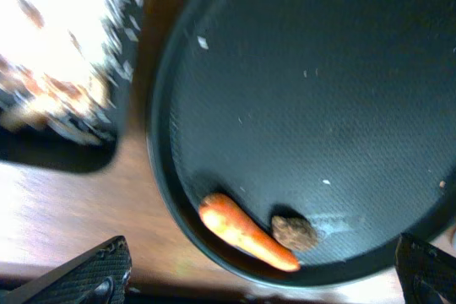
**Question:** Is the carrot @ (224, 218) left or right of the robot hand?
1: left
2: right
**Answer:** 1

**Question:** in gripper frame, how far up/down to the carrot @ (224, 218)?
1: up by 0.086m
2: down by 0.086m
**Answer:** 2

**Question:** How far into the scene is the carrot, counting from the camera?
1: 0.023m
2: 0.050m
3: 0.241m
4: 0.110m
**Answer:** 3

